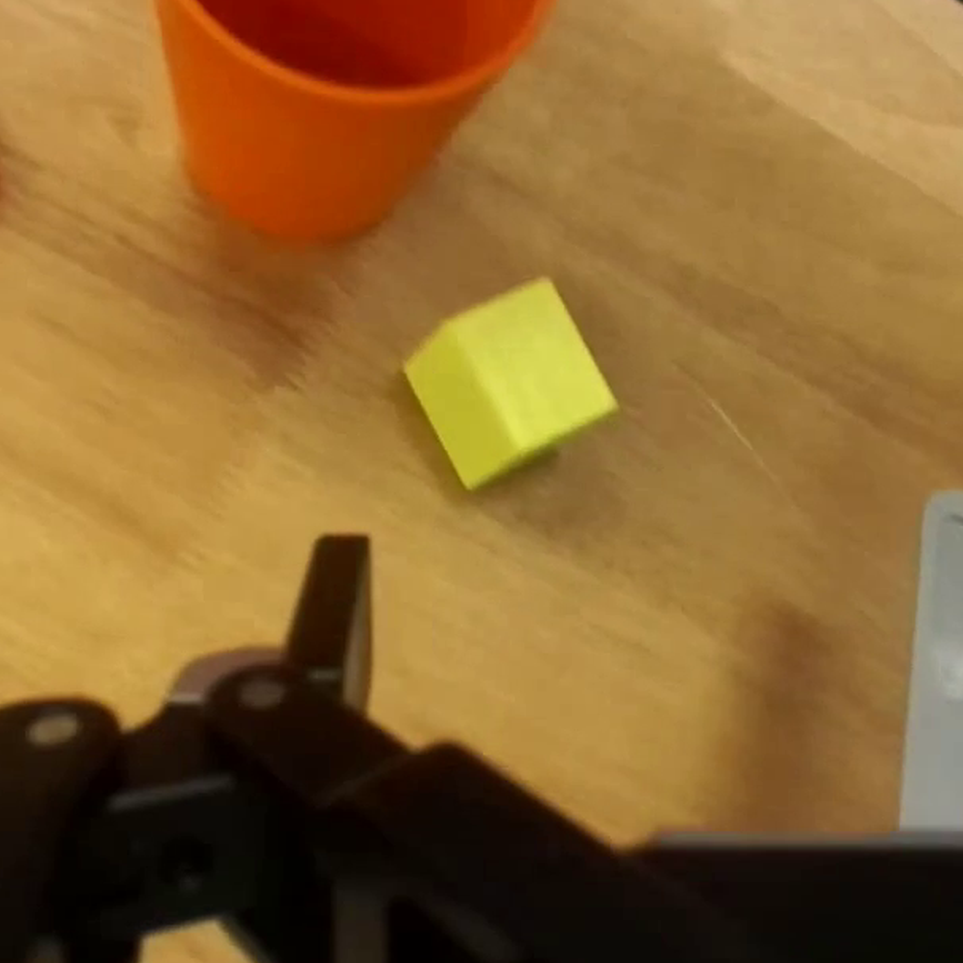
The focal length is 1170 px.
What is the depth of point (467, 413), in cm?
26.6
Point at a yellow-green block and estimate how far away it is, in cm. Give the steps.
Location: (502, 371)
Opposite edges: (431, 420), (582, 340)
Apparent span = √((582 − 431)² + (420 − 340)²) = 171 px
Physical span ≈ 4.0 cm
Distance from the camera = focal length × physical span ÷ apparent span = 1170 × 4.0 ÷ 171 = 27.4 cm
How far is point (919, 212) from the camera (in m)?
0.343
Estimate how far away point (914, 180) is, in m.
0.345
